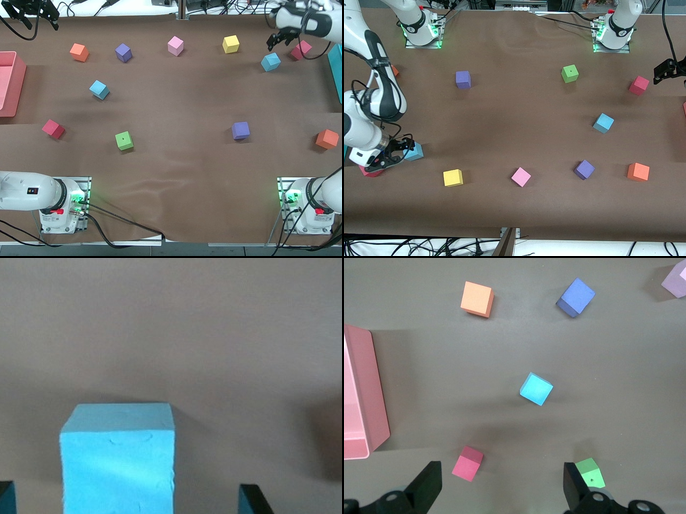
1. So is pixel 6,311 further from the camera than 10 cm, would you say? Return a boolean.
true
2. I want to know how far pixel 100,363 is from the camera. (Unit: centimeters)
24.8
3. What's the range from the camera to the block @ 118,470 in centimeters?
20.3
4. I'm checking: pixel 225,471 further than 12 cm from the camera? Return a boolean.
true
5. How far off is pixel 85,428 from whoever took this picture in centimeters?
20.3
6. depth from camera for pixel 326,276
(Unit: centimeters)
24.2
7. depth from camera for pixel 282,417
(Unit: centimeters)
26.1
8. What's the spatial distance between pixel 282,417 and the block @ 118,470 in centimeters?
12.0
